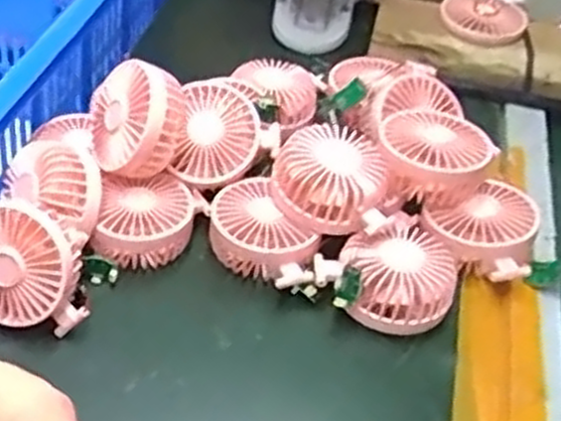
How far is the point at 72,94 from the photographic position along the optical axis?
75.1 centimetres

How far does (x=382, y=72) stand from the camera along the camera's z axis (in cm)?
80.3

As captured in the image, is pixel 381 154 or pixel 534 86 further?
pixel 534 86

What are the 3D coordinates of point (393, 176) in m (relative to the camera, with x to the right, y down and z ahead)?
(0.088, -0.026, 0.651)

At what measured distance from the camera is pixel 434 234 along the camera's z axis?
2.059 feet

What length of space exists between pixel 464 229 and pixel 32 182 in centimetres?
34.0

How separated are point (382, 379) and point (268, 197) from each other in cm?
16.4

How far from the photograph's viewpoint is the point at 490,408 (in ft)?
1.80

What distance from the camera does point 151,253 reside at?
61.2cm

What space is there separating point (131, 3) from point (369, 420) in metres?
0.51

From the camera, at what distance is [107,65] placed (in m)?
0.83

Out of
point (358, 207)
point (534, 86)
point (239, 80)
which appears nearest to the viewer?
point (358, 207)

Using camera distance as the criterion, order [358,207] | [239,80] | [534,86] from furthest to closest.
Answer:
1. [534,86]
2. [239,80]
3. [358,207]

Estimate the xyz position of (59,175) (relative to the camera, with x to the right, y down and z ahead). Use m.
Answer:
(-0.164, -0.027, 0.570)

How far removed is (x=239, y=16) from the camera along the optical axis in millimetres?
1040

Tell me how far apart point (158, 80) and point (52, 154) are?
0.10 metres

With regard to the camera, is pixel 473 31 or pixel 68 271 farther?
pixel 473 31

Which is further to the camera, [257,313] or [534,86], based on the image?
[534,86]

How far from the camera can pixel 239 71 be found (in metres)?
0.76

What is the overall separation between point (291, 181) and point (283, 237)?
0.145ft

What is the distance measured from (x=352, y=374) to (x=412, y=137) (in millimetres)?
203

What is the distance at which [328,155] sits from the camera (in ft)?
2.02

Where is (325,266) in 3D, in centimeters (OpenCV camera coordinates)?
(3.3, 4.3, 60.8)
